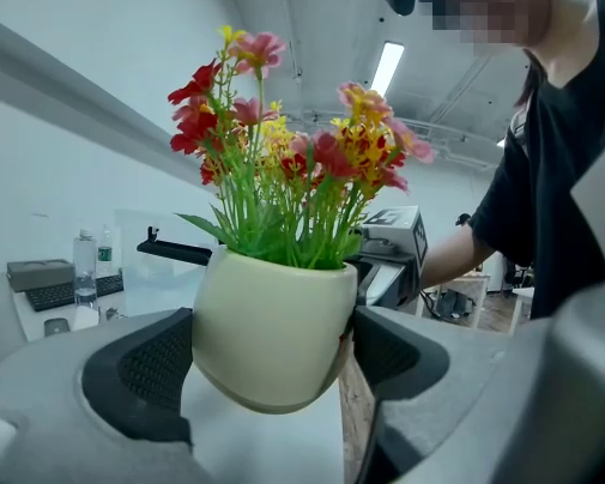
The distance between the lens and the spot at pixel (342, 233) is 109 millimeters.
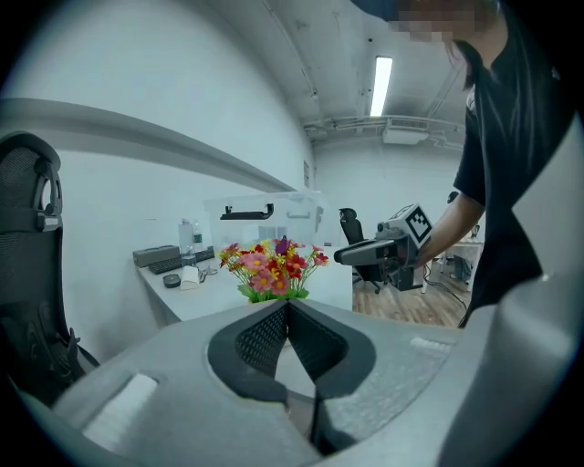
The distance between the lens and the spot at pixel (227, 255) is 214 millimeters.
